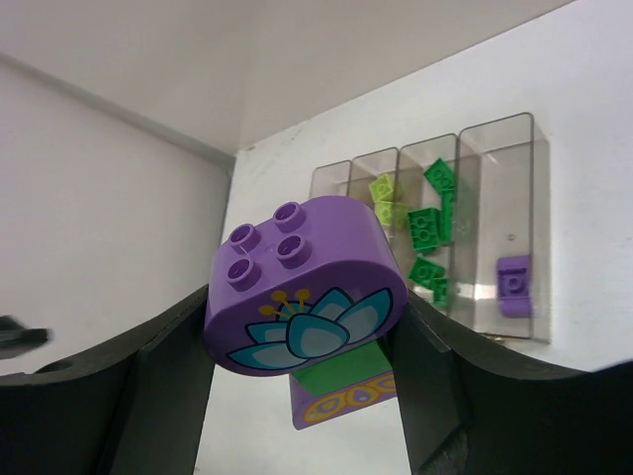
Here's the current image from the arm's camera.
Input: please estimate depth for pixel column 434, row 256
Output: 19.1 in
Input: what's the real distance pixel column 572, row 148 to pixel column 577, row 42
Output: 5.1 in
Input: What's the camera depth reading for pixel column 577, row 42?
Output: 16.9 in
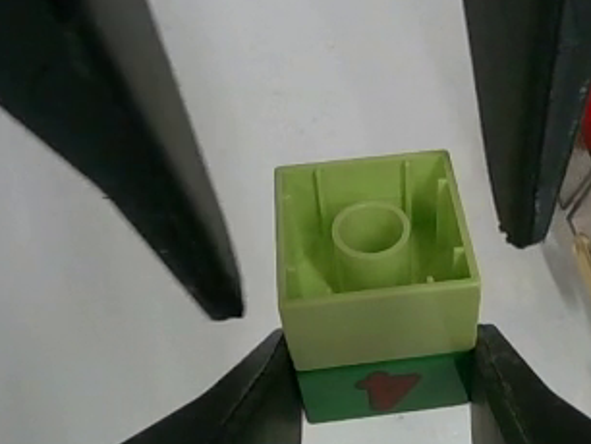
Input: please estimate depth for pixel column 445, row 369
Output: 5.5 in
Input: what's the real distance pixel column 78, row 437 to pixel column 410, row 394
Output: 12.1 in
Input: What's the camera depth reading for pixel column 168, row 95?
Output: 4.8 in
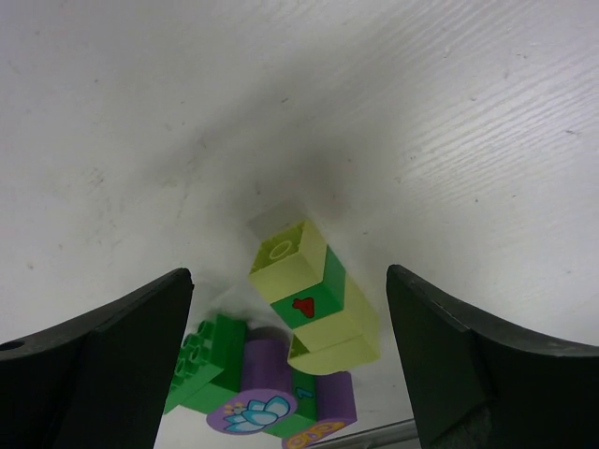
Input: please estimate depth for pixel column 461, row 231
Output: 7.3 in
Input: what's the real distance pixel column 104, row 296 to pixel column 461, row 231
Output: 8.7 in
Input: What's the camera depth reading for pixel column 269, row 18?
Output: 5.8 in
